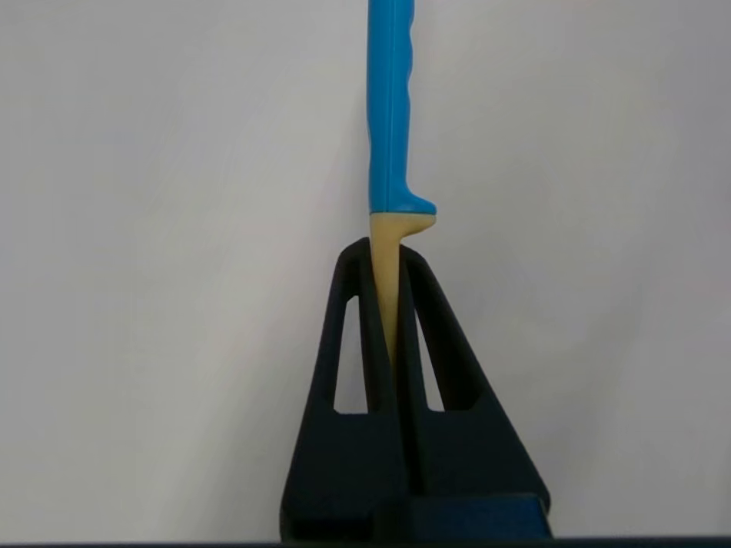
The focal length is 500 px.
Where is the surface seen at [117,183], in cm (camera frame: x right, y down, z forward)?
(-8.6, -3.1, 16.8)

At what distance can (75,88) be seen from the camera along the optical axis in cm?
17.0

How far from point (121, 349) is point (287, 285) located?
0.061m

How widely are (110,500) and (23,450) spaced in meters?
0.035

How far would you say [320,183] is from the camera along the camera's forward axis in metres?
0.169

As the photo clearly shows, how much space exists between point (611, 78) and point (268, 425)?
6.55 inches

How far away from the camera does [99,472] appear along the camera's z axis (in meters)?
0.164

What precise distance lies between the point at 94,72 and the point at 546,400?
0.632 ft

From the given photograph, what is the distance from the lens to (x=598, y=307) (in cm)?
16.9

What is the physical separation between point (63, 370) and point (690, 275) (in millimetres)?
216

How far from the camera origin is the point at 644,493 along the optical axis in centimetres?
16.6

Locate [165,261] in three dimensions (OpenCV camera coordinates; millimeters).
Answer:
(-69, -4, 167)

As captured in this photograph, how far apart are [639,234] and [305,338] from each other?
0.118 m

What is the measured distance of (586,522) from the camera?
0.165 m

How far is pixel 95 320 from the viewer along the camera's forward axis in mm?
166

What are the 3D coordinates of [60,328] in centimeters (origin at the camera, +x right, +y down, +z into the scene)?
(-10.5, 1.9, 16.6)

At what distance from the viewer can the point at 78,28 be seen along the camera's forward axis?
17.1cm

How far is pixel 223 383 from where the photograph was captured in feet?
0.543
